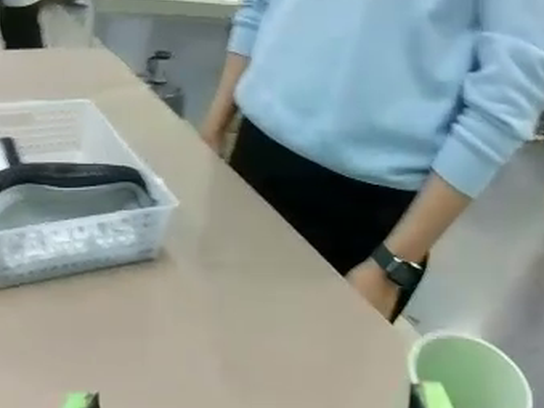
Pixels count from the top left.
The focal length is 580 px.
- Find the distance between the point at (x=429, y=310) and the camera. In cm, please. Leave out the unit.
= 215.2
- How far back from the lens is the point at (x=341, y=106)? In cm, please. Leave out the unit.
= 72.9
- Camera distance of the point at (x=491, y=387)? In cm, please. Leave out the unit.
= 36.4
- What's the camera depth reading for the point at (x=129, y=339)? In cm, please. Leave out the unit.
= 50.6
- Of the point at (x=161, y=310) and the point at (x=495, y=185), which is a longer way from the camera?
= point at (x=495, y=185)
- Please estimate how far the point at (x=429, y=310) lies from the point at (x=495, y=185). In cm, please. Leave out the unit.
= 160.5
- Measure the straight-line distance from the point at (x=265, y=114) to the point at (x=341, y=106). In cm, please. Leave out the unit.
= 13.1
